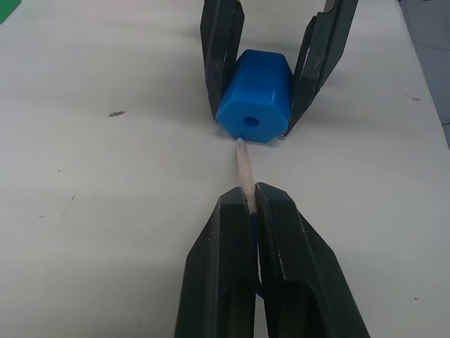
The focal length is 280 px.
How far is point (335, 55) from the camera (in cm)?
10.3
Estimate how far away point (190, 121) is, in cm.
12.4
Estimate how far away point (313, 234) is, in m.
0.069
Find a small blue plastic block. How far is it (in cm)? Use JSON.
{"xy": [254, 112], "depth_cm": 10.4}
